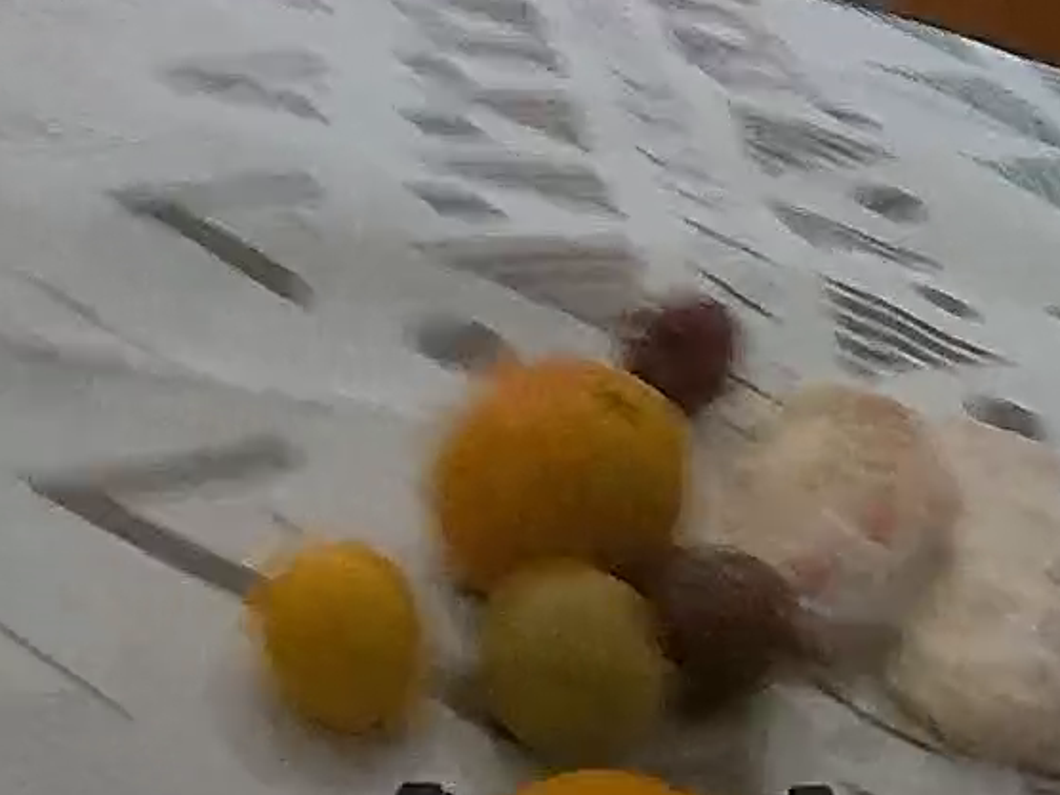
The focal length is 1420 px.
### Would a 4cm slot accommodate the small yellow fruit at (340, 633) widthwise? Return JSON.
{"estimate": true}

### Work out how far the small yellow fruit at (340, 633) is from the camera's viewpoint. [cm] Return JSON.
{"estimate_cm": 18.6}

